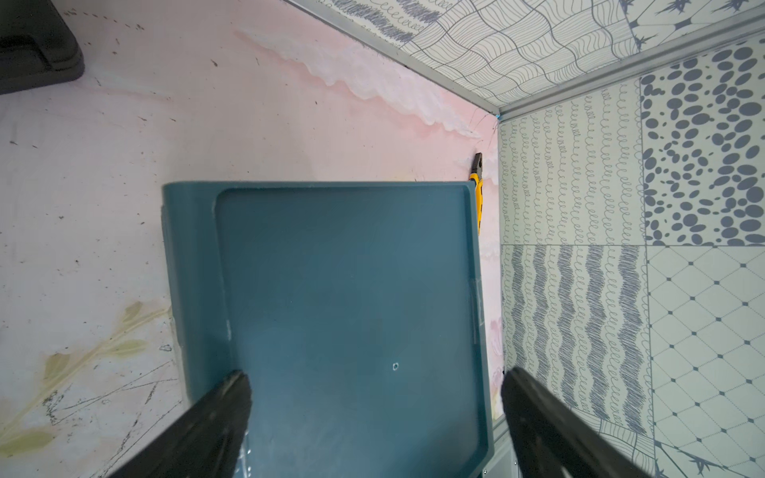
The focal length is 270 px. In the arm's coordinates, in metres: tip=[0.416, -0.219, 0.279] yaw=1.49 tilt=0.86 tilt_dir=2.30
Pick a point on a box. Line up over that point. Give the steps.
Box: at (344, 269)
Spot straight below the gripper: (326, 356)
Offset right in the image ≈ 0.007 m
Offset up in the image ≈ 0.038 m
Image right, in the arm's axes = (cos(yaw), sin(yaw)) = (cos(1.49), sin(1.49)) = (0.081, 0.997)
Image up, in the arm's axes = (-sin(yaw), cos(yaw)) = (-0.997, 0.081)
Move = offset right × image right + offset up × image up = 0.007 × (0.081, 0.997) + 0.038 × (-0.997, 0.081) = (-0.037, 0.010) m
Goal = tip + move = (0.416, -0.219) + (-0.037, 0.010) = (0.379, -0.209) m
Length of the move = √((-0.037)² + 0.010²) = 0.038 m
Lined up before moving (within 0.02 m)? 0.038 ≥ 0.02, so no
